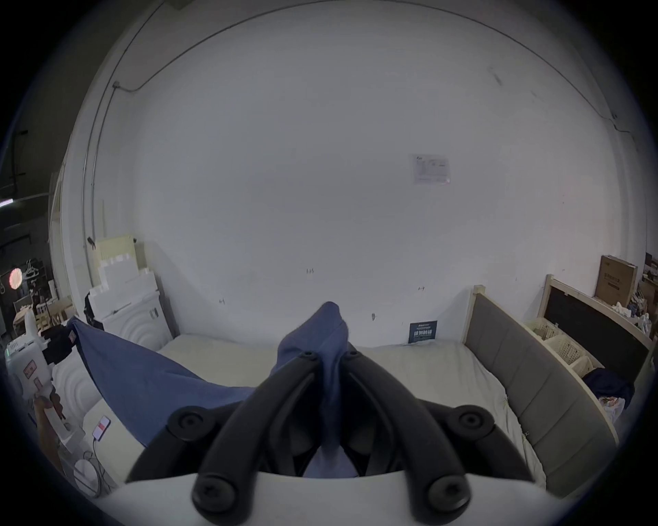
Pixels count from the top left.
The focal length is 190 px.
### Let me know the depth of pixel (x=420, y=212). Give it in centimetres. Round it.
91 centimetres

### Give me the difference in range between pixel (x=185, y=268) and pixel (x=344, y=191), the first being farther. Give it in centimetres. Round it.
24 centimetres

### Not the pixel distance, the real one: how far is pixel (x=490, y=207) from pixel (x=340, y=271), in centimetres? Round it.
96 centimetres

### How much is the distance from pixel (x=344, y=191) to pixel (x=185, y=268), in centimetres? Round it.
122 centimetres

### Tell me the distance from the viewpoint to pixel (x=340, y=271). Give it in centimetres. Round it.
103 centimetres

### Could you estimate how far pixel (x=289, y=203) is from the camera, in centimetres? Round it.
98 centimetres

